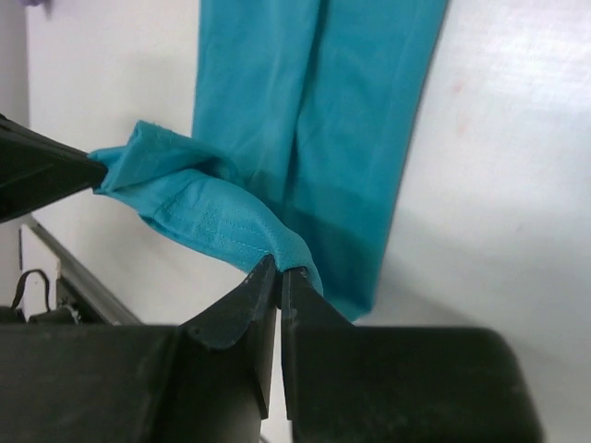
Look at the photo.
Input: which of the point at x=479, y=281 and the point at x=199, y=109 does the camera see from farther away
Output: The point at x=199, y=109.
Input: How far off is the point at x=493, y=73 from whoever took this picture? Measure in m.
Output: 0.175 meters.
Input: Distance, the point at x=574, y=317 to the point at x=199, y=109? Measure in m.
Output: 0.299 meters.
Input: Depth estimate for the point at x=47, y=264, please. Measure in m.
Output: 0.629 meters.
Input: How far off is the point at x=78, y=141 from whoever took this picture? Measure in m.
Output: 0.497 meters.
